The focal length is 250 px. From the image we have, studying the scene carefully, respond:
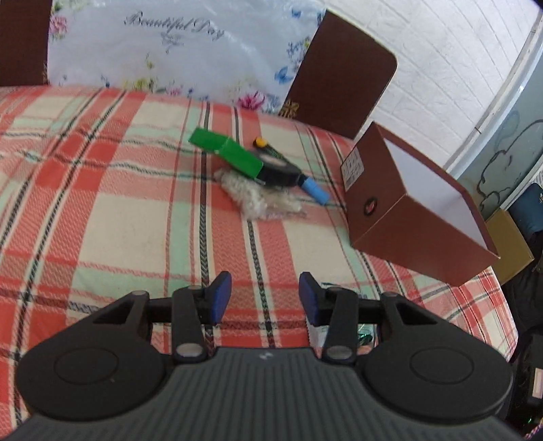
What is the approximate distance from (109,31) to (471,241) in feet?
2.01

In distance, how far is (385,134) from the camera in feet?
1.12

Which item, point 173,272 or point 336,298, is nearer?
point 336,298

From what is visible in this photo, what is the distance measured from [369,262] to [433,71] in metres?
0.52

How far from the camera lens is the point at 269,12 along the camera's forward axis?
306 millimetres

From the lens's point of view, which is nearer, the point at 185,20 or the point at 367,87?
the point at 185,20

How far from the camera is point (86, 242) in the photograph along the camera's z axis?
0.17 metres

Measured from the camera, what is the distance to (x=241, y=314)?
0.18 m

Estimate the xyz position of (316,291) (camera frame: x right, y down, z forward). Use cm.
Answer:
(2.3, 3.1, 10.5)

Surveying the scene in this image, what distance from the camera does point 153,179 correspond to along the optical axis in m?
0.24

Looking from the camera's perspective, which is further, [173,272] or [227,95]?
[227,95]

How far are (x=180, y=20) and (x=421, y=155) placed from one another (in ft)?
1.47

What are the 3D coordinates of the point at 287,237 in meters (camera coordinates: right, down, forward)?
(0.025, 0.017, 0.259)

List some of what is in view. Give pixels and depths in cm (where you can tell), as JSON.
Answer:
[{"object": "black tape roll", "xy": [279, 169], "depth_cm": 26.7}, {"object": "blue-capped marker", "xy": [313, 189], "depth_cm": 31.9}, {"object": "yellow box", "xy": [509, 244]}, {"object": "plaid cloth", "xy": [101, 210], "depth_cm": 19.1}, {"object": "brown open box", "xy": [413, 200], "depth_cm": 22.5}]

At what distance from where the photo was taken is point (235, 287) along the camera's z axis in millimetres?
198

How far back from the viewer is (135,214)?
0.20 meters

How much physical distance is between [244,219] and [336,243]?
0.11 m

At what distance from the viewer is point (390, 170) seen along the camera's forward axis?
26.2 centimetres
